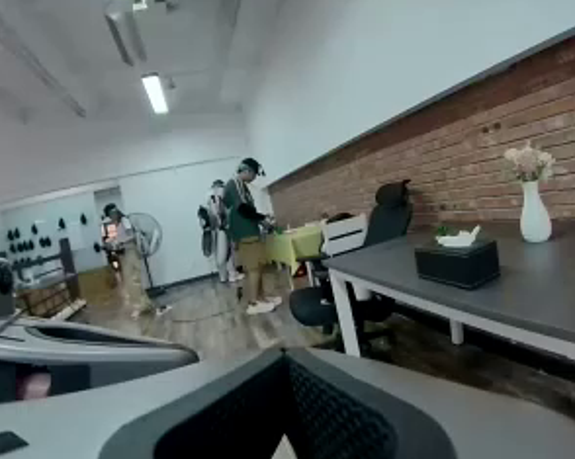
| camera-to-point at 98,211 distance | 15.0ft |
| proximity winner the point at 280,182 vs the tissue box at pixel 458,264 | the tissue box at pixel 458,264 |
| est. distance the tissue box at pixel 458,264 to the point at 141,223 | 16.5ft |
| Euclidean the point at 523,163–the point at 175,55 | 12.4ft |
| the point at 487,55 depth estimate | 3.1ft |
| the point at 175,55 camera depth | 10.4ft |
